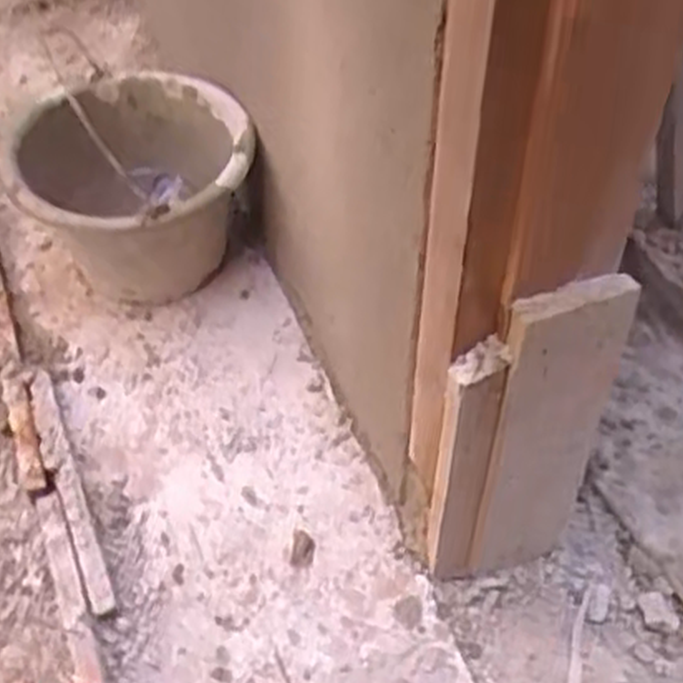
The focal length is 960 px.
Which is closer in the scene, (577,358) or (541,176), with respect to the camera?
(577,358)

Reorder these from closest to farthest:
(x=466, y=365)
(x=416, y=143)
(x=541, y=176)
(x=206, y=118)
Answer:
1. (x=416, y=143)
2. (x=466, y=365)
3. (x=541, y=176)
4. (x=206, y=118)

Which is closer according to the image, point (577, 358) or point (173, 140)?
point (577, 358)

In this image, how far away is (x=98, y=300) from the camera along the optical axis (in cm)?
107.5

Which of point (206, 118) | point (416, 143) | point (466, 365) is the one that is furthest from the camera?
point (206, 118)

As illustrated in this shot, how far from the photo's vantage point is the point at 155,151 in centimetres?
112.5

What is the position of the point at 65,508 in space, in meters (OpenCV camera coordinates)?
(-0.246, 0.149, 0.868)

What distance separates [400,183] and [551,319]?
0.473ft

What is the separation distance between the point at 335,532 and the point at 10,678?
0.990 ft

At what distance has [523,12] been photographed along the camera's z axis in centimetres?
58.2

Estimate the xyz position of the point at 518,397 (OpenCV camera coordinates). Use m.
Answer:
(0.132, 0.041, 0.711)

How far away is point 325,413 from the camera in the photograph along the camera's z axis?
2.936ft

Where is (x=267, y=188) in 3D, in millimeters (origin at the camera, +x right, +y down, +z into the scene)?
(-79, -165, 1046)

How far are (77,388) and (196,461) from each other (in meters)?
0.158

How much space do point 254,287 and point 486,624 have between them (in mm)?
451

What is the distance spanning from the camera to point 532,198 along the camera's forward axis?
2.809ft

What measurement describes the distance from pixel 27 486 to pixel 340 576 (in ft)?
0.984

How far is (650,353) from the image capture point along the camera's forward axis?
1.159 m

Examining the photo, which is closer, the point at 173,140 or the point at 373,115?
the point at 373,115

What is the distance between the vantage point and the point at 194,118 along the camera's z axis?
43.09 inches

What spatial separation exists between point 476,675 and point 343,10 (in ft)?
1.843

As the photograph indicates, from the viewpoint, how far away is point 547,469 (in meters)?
0.783

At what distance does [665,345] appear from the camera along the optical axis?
1.178 meters
